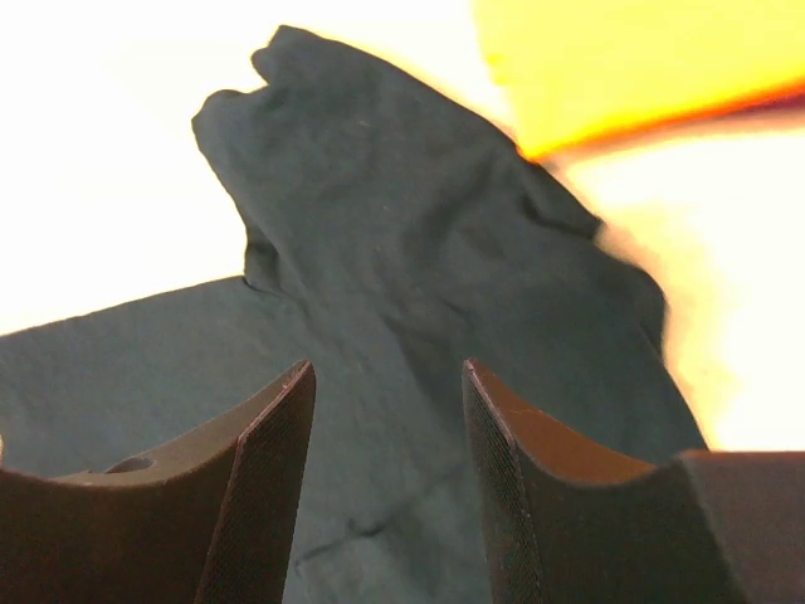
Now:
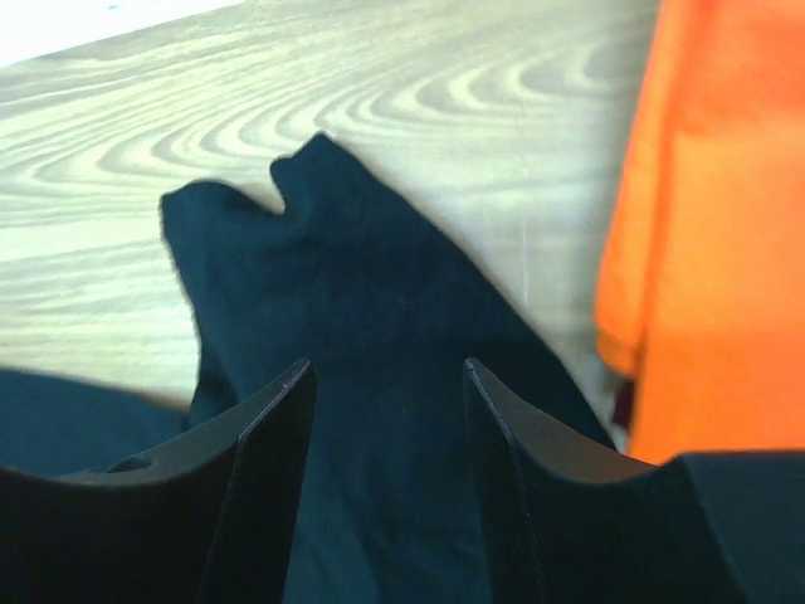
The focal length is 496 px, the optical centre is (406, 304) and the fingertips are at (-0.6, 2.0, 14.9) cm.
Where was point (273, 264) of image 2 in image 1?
[264, 125]
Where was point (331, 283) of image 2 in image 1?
[310, 127]
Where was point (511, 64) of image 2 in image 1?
out of view
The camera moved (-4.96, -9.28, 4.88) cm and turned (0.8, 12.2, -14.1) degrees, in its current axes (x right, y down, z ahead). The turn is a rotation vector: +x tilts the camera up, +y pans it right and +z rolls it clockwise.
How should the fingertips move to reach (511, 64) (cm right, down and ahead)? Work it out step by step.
In image 1: out of view, so can't triangulate
Estimated depth ≈ 19.2 cm
Right of the camera = (x - centre x) · depth / focal length = (511 - 406) · 19.2 / 496 = 4.1 cm
Down from the camera = (y - centre y) · depth / focal length = (64 - 304) · 19.2 / 496 = -9.3 cm
Offset = (right, down, depth) - fingertips = (4.1, -9.3, 19.2) - (-0.6, 2.0, 14.9) = (4.7, -11.3, 4.3) cm
If I closed now, would that point be between the fingertips? no
